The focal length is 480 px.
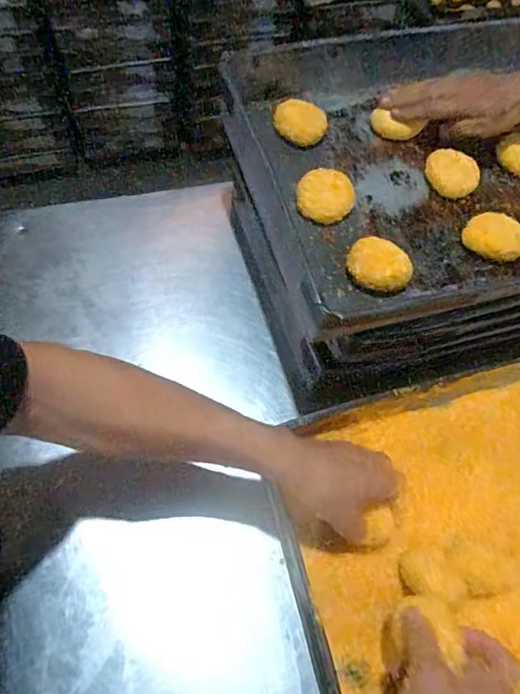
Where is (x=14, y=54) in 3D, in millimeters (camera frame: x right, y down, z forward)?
(-746, -886, 1367)

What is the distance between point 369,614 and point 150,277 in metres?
0.469

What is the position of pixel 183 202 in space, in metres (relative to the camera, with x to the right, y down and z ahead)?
(-0.118, -0.223, 0.720)

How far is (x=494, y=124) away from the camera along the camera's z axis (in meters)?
0.546

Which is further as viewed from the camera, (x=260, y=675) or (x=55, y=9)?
(x=55, y=9)

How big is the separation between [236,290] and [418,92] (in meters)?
0.331

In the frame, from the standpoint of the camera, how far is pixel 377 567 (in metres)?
0.484

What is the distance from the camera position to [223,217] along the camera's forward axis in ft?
2.339

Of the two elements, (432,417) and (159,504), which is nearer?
(159,504)

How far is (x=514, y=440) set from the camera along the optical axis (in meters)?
0.551

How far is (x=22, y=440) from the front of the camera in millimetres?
537

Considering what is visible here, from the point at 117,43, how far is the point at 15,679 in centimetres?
156.1

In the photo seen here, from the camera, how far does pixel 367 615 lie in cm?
48.0

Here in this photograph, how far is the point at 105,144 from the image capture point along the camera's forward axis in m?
1.712

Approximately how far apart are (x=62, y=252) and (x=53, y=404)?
1.253 ft

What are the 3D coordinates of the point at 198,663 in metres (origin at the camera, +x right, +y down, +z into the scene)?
(-0.059, 0.292, 0.470)

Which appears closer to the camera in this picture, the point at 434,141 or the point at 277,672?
the point at 277,672

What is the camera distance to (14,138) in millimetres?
1585

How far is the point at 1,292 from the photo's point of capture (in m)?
0.622

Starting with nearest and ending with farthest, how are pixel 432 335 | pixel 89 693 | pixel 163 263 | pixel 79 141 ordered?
1. pixel 89 693
2. pixel 432 335
3. pixel 163 263
4. pixel 79 141

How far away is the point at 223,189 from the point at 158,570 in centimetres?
51.9

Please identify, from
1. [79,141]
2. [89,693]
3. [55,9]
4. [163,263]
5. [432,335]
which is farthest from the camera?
[79,141]

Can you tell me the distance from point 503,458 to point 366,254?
27.1cm
